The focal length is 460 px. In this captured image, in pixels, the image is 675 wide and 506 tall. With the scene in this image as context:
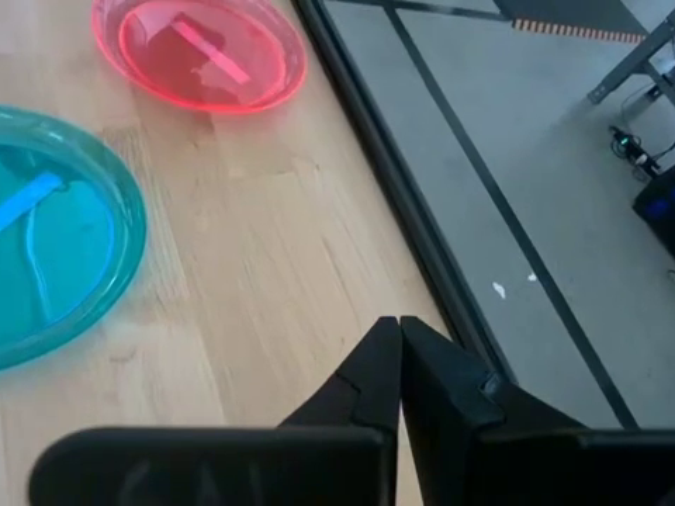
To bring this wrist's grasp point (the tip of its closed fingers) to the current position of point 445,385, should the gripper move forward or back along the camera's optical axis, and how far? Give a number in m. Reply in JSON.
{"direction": "back", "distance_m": 0.039}

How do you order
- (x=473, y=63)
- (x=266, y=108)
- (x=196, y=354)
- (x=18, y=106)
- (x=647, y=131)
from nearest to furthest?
(x=196, y=354) < (x=18, y=106) < (x=266, y=108) < (x=473, y=63) < (x=647, y=131)

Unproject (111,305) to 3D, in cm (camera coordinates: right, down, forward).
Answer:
(-12.1, 2.8, 24.8)

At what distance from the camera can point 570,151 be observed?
2.175 metres

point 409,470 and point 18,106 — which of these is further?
point 18,106

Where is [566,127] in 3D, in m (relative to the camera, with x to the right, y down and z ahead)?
(1.159, -0.638, 2.266)

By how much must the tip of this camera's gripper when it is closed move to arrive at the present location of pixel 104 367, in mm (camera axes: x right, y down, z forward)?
(-133, 39, 127)

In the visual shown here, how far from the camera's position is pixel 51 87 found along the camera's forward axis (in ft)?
0.996

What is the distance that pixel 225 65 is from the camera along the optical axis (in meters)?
0.365

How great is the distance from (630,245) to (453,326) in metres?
2.072

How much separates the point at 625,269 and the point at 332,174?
1.968m

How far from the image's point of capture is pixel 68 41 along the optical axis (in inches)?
12.86

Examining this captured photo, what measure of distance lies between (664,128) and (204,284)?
10.486 ft

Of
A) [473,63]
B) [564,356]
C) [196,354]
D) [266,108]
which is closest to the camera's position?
[196,354]

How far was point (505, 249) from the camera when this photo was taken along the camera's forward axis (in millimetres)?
1696

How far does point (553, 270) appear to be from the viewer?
68.18 inches

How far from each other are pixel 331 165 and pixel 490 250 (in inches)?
56.28

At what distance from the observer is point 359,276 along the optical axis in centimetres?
31.5

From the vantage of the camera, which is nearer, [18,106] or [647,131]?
[18,106]

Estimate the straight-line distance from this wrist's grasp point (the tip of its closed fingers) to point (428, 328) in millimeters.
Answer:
13

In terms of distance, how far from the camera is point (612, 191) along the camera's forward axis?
213.2cm

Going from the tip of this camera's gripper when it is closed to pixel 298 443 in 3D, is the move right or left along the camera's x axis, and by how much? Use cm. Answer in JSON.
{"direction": "left", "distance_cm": 1.7}

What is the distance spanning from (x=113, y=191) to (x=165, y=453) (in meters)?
0.277

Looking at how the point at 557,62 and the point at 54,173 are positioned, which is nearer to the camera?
the point at 54,173

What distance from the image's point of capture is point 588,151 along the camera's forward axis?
7.317 feet

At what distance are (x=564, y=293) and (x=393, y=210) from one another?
1.581 metres

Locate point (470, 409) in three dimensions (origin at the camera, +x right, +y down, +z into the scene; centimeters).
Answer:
(1.8, 2.2, 6.2)
